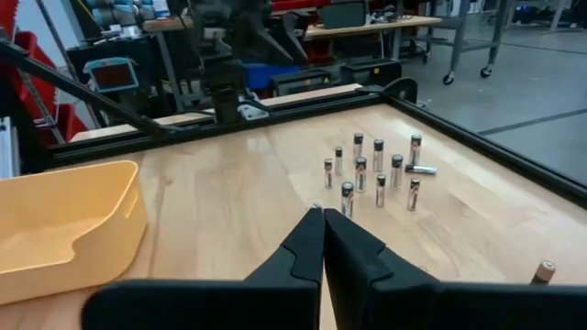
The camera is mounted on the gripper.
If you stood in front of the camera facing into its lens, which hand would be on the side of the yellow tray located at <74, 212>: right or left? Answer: right
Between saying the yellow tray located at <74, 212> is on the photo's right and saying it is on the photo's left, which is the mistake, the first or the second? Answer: the first
